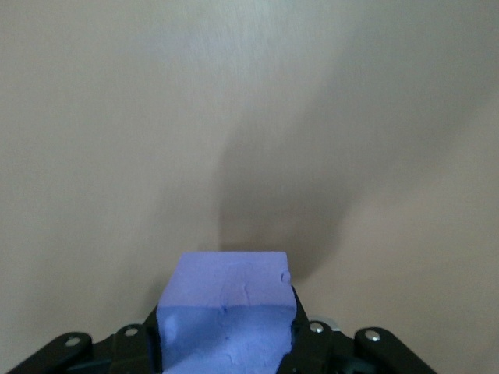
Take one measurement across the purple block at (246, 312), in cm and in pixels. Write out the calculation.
True size ≈ 5.4 cm
Edges: (157, 312), (295, 312)
Apparent size = 295 - 157 = 138 px
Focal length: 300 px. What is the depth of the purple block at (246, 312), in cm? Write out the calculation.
Distance = focal length × true size / apparent size = 300 × 5.4 / 138 = 11.7 cm
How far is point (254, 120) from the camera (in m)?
0.198
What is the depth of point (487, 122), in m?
0.201
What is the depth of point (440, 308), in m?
0.228
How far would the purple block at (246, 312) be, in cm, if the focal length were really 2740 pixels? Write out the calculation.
Distance = focal length × true size / apparent size = 2740 × 5.4 / 138 = 107.2 cm
